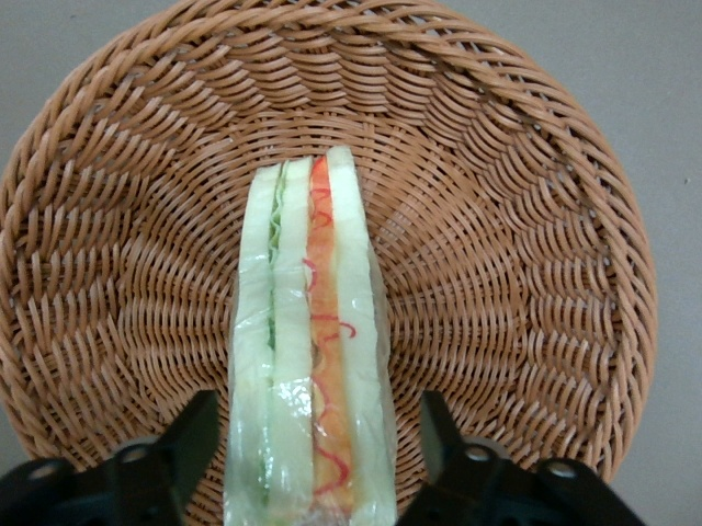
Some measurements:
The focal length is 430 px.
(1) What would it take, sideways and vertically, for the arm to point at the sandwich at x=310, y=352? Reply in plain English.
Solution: 0.1in left and 1.2in up.
